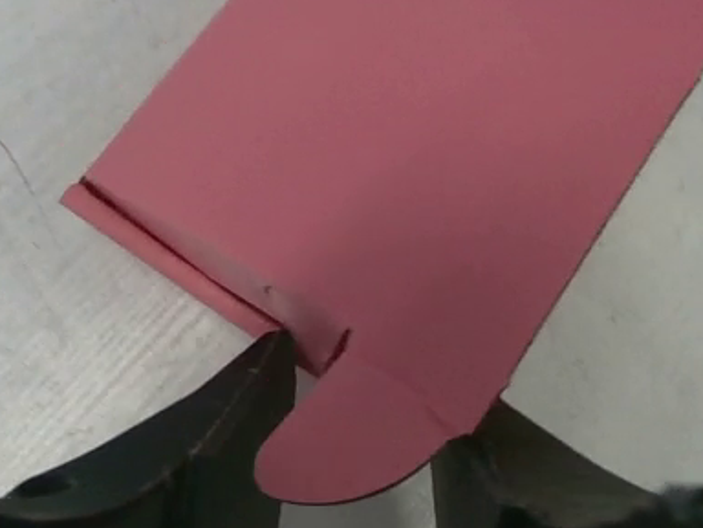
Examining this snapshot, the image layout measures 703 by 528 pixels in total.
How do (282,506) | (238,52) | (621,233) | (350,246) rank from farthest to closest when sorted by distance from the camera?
(621,233) → (282,506) → (238,52) → (350,246)

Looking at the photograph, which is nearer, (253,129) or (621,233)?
(253,129)

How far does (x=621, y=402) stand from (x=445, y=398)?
101 millimetres

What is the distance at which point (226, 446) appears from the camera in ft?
0.309

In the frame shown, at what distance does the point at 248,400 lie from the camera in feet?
0.354

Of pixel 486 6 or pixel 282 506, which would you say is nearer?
pixel 486 6

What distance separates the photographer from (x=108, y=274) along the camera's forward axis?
0.174 m

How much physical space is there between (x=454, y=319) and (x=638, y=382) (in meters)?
0.102

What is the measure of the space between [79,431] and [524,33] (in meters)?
0.129

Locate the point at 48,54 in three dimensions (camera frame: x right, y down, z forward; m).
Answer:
(-0.074, -0.051, 0.179)

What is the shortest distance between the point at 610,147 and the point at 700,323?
104 mm

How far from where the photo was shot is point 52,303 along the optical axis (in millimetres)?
171

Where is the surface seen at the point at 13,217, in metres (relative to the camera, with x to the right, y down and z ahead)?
(-0.080, -0.011, 0.173)

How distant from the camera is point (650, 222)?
0.196m

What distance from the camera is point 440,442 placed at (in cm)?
10.4

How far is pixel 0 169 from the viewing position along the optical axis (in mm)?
174

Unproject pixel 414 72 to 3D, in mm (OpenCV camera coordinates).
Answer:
(11, -34, 127)

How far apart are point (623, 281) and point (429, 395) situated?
10.7 centimetres

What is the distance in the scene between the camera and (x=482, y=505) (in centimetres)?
7.3

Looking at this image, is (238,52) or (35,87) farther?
(35,87)

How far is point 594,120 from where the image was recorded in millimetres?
114

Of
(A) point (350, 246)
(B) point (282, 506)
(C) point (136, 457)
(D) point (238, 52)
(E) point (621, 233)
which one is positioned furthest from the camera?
(E) point (621, 233)

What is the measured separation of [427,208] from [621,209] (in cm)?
9.9
